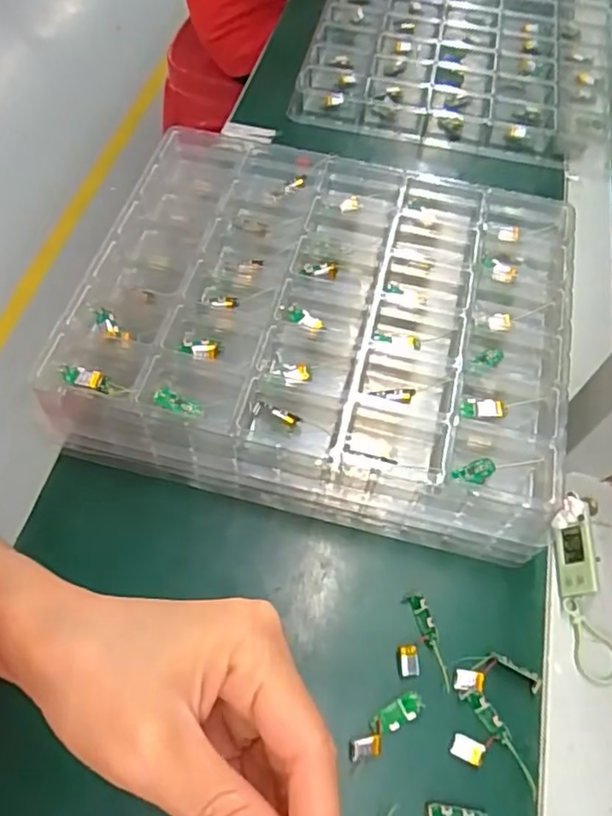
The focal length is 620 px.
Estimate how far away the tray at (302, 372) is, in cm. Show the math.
Edge pixels: (47, 341), (564, 457)
True size ≈ 35.0 cm
Size in pixels = √((564 − 47)² + (457 − 341)²) = 530 px
Depth = focal length × true size / size in pixels = 620 × 35.0 / 530 = 40.9 cm
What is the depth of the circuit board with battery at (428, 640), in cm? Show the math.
Edge pixels: (404, 597), (450, 691)
True size ≈ 5.6 cm
Size in pixels = √((450 − 404)² + (691 − 597)²) = 105 px
Depth = focal length × true size / size in pixels = 620 × 5.6 / 105 = 33.1 cm
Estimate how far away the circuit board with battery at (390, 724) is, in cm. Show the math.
Edge pixels: (350, 761), (418, 695)
True size ≈ 4.7 cm
Size in pixels = √((418 − 350)² + (761 − 695)²) = 95 px
Depth = focal length × true size / size in pixels = 620 × 4.7 / 95 = 30.7 cm
